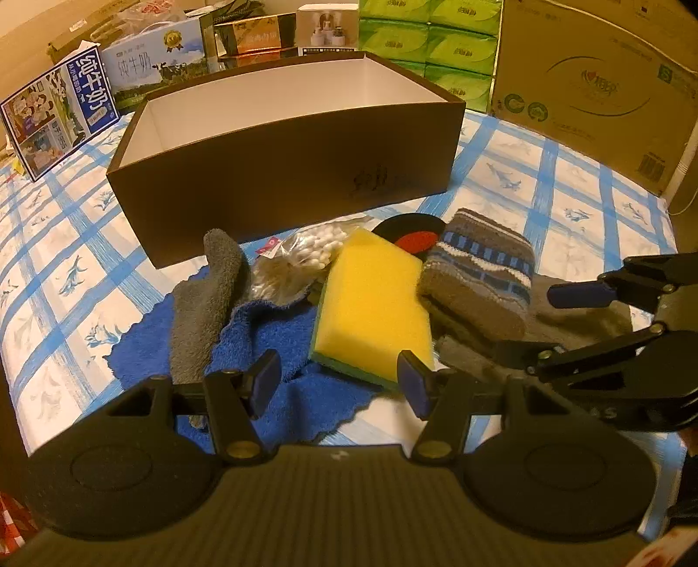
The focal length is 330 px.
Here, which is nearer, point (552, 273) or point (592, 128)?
point (552, 273)

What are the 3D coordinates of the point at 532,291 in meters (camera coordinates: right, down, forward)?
(0.168, 0.013, 0.248)

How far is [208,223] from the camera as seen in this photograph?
28.3 cm

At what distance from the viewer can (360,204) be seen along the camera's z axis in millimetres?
337

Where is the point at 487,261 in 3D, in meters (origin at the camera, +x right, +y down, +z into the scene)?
(0.123, -0.013, 0.250)

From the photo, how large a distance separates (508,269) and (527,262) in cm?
2.3

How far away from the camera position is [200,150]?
0.227 meters

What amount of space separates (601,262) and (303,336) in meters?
0.351

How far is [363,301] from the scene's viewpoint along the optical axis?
0.633 feet

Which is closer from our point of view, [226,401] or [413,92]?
[226,401]

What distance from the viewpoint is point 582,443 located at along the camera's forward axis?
1.97 inches

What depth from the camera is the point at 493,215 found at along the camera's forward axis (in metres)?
0.340

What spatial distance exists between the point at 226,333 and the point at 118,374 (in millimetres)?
127

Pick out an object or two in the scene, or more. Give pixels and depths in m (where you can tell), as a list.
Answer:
- blue-checked bedsheet (66, 244): 0.327 m
- open brown box (284, 161): 0.265 m
- grey towel (205, 305): 0.233 m
- yellow sponge (371, 305): 0.194 m
- blue cloth (279, 349)

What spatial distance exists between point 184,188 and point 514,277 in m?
0.282

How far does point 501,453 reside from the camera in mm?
54

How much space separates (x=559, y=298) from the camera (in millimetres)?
198

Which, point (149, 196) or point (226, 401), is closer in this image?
point (226, 401)
